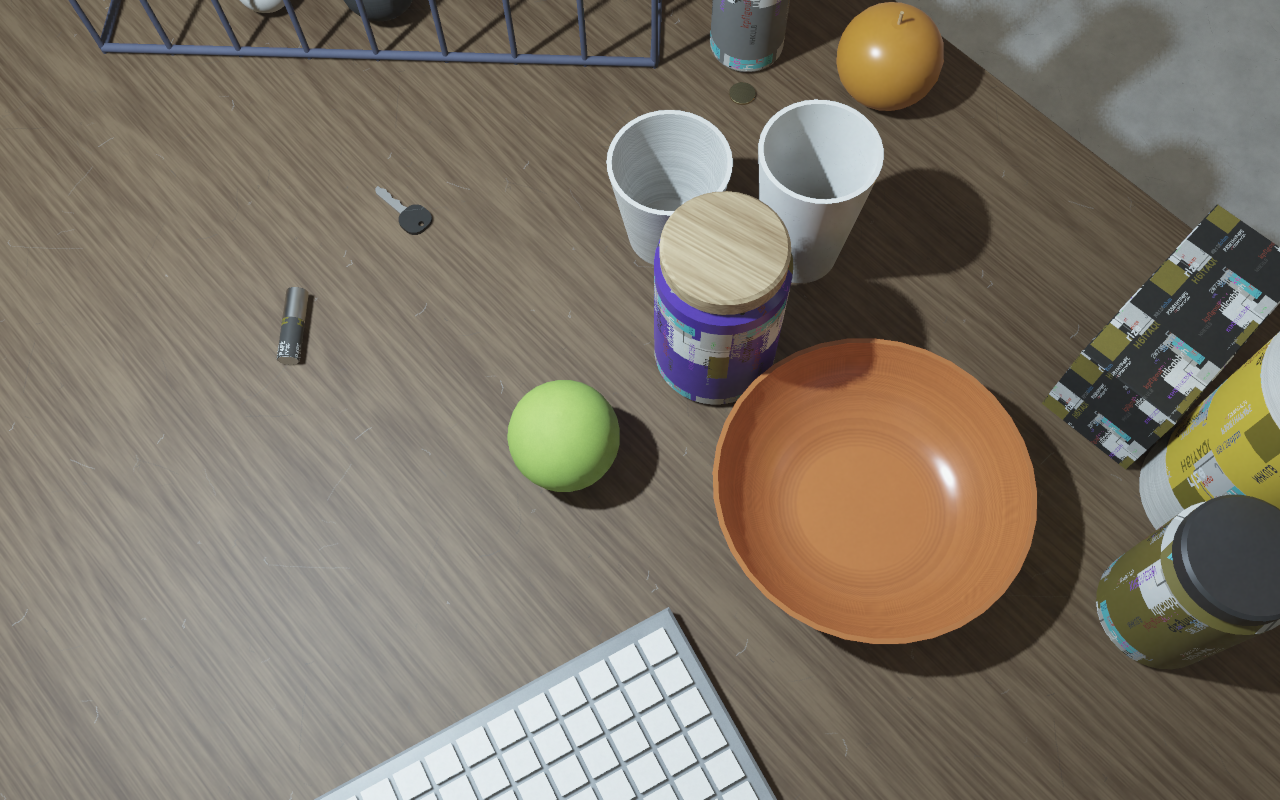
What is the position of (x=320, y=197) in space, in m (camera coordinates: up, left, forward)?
(0.139, 0.220, 0.797)

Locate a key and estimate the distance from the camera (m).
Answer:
(408, 214), 0.787 m

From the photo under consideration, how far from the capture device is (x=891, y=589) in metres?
0.676

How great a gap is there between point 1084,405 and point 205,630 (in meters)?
0.539

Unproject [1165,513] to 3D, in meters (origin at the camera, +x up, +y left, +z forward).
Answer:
(-0.067, -0.308, 0.679)

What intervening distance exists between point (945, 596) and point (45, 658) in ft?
1.712

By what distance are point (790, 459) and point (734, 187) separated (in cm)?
20.4

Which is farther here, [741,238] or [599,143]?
[599,143]

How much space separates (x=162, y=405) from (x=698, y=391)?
34.1cm

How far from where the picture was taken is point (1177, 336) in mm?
662

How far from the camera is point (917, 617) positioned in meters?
0.651

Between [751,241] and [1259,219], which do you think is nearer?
[751,241]

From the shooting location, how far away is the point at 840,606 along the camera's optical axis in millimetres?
663

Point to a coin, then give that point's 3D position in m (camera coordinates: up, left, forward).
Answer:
(742, 93), at (0.218, -0.073, 0.825)

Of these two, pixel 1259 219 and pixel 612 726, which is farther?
pixel 1259 219

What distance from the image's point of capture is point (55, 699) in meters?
0.665

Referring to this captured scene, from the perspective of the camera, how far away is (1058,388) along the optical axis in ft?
2.307

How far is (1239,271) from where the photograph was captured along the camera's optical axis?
2.224 feet

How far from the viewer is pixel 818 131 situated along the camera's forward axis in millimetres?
706
